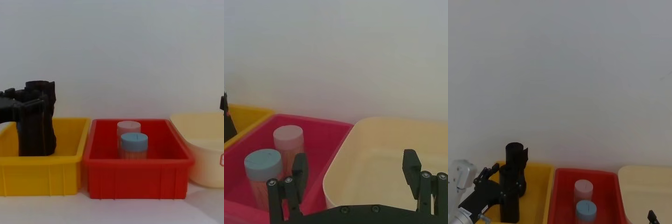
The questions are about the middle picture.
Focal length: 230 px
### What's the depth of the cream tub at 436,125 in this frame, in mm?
412

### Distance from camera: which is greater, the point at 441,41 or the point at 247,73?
point at 247,73

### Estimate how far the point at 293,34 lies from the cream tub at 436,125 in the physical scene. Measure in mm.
328

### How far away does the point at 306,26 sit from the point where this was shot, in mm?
437

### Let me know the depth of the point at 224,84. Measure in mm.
562

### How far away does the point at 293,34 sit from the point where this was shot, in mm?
453

